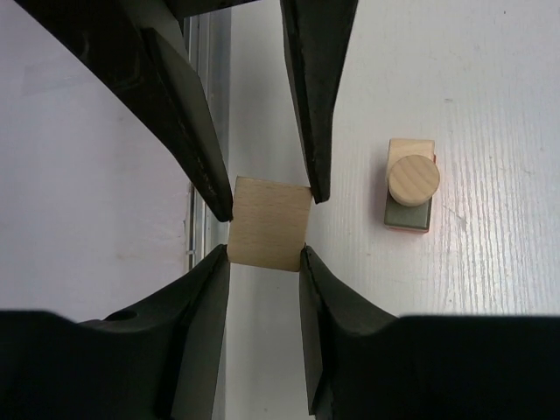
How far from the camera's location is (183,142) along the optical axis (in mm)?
104

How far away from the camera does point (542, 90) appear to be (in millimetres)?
262

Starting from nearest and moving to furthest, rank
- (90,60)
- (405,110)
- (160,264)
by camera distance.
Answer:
(90,60), (405,110), (160,264)

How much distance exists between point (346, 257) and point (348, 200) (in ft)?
0.16

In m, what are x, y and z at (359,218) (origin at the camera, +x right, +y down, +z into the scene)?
(0.068, 0.003, 0.297)

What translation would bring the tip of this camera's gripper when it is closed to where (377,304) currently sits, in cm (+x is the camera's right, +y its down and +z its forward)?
(8.8, 5.8, 13.6)

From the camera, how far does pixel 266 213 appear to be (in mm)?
134

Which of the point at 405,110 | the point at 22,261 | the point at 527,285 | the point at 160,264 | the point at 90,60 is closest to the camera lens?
the point at 90,60

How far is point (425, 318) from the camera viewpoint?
0.03 meters

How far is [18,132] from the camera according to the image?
0.44 meters

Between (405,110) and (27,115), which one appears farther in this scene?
(27,115)

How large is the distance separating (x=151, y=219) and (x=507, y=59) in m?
0.36

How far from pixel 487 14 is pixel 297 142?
7.41 inches

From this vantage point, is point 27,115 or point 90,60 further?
point 27,115

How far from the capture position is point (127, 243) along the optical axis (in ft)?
1.21

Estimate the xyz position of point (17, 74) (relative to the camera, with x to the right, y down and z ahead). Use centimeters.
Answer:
(-35.3, -18.8, 45.5)

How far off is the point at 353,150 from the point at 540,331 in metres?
0.28

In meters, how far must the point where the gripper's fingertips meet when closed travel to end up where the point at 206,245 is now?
0.20

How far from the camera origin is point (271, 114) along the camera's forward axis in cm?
33.4

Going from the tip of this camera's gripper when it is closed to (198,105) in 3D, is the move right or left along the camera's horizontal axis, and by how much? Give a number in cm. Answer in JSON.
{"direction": "left", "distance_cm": 2.1}

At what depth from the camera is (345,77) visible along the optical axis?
31.3 centimetres

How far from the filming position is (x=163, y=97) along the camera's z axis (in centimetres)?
9.2

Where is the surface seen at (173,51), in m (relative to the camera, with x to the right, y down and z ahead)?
(-0.031, -0.048, 0.099)

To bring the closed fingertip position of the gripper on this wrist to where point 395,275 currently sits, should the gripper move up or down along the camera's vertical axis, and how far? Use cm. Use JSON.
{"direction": "down", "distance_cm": 3.3}

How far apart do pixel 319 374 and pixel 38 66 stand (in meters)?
0.54

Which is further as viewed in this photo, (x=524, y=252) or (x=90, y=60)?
(x=524, y=252)

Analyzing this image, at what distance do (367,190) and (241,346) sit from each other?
7.30 inches
